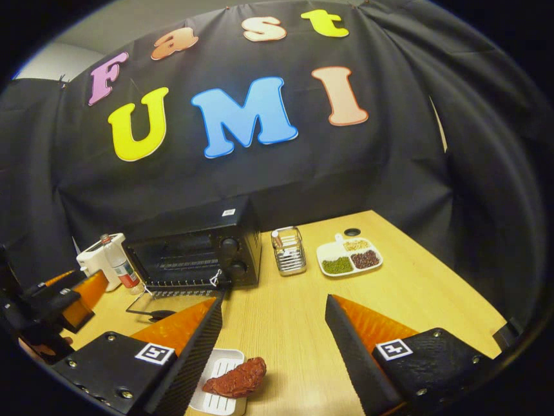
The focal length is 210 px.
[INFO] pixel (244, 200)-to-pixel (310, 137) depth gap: 4 inches.
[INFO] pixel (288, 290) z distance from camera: 16 inches.
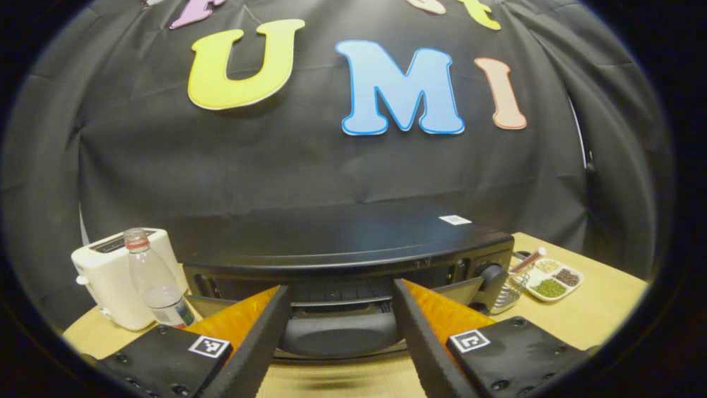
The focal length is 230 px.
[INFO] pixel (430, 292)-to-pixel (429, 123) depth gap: 16 inches.
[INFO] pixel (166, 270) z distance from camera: 7 inches.
